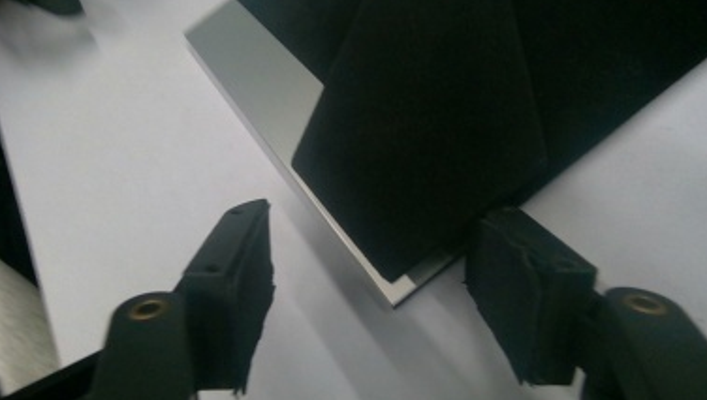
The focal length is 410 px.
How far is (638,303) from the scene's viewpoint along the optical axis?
63 mm

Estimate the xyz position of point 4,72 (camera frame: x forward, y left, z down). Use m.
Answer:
(0.219, 0.196, -0.072)

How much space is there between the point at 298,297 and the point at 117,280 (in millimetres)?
69

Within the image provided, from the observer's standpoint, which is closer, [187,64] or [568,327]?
[568,327]

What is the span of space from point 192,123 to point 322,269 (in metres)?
0.09

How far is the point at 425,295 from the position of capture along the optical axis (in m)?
0.11

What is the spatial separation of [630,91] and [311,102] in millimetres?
101

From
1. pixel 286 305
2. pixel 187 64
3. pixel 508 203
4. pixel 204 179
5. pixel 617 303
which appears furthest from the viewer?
pixel 187 64

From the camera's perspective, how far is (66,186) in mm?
166

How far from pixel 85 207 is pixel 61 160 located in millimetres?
34

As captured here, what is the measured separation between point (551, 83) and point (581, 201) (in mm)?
41

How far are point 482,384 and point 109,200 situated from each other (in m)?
0.15

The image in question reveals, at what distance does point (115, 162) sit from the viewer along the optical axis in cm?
16.5

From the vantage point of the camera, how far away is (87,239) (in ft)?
0.49

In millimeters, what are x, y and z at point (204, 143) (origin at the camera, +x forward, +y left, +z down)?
(157, 58, -22)

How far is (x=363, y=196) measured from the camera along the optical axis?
102 millimetres

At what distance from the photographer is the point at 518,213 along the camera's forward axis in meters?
0.09

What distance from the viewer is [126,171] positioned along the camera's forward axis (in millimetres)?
160

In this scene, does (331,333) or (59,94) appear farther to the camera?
(59,94)

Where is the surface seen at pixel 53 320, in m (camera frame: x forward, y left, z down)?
(0.139, 0.106, 0.042)

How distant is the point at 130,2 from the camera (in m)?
0.22

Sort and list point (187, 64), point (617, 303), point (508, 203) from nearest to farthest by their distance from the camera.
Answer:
point (617, 303)
point (508, 203)
point (187, 64)

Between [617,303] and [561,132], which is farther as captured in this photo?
[561,132]
